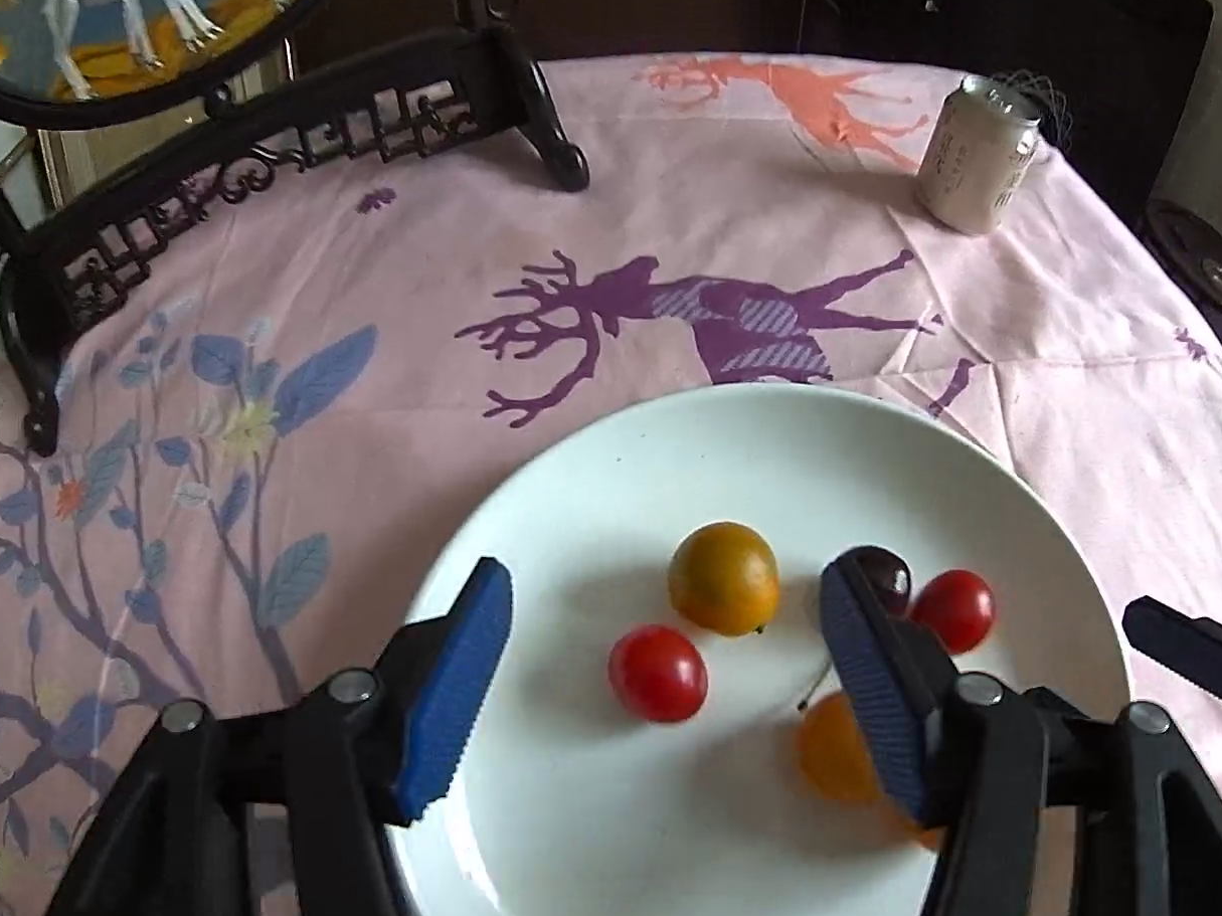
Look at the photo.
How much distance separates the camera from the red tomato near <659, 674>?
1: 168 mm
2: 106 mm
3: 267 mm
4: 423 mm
1
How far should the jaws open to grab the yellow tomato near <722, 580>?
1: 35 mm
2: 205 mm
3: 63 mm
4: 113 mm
1
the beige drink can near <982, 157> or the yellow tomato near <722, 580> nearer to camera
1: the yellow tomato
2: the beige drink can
1
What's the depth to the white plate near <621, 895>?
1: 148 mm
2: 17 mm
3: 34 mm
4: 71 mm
1
